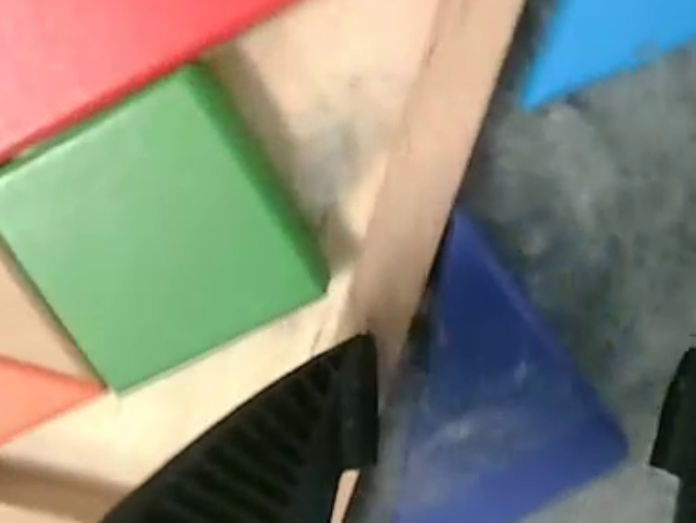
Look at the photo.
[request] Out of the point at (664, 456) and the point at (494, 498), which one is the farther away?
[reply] point at (494, 498)
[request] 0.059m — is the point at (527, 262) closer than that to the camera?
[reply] nope
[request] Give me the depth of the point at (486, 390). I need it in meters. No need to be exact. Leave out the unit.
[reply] 0.13
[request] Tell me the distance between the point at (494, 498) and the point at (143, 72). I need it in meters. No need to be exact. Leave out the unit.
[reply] 0.08
